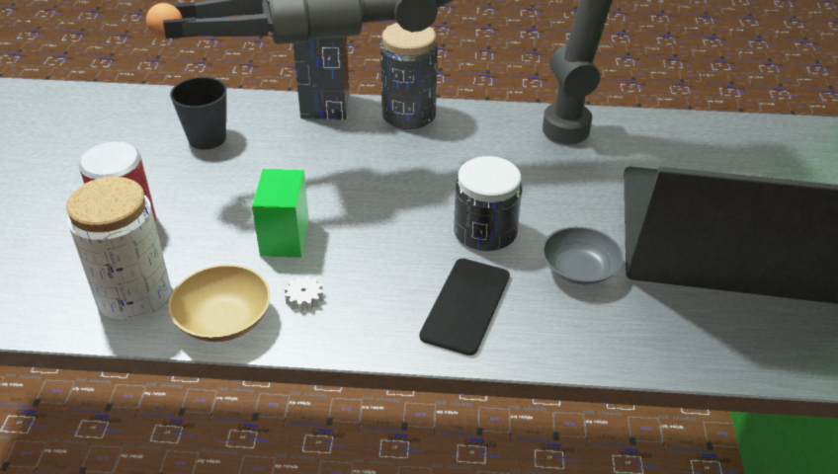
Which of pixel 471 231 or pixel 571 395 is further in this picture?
pixel 471 231

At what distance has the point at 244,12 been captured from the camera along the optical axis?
1100 mm

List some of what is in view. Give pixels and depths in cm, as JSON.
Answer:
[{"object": "laptop", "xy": [732, 232], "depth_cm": 96.9}]

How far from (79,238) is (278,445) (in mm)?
950

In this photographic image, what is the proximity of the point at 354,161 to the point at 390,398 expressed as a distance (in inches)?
30.33

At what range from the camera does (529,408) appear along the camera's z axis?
1.856m

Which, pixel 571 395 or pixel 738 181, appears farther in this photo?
pixel 571 395

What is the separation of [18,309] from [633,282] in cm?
73.9

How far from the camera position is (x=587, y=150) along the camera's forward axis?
1.275 metres

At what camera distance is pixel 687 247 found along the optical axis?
1.004 meters

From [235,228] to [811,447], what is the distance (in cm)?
99.4

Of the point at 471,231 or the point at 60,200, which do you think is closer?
the point at 471,231

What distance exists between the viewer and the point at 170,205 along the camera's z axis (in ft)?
3.852

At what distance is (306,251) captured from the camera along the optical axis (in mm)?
1110

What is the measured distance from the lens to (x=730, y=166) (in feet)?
4.102

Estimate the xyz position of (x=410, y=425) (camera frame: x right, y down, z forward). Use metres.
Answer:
(-0.018, 0.393, 1.821)

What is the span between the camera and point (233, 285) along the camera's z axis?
1.045 metres

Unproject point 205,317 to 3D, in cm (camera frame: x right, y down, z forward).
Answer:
(-25.0, 9.4, 101.9)
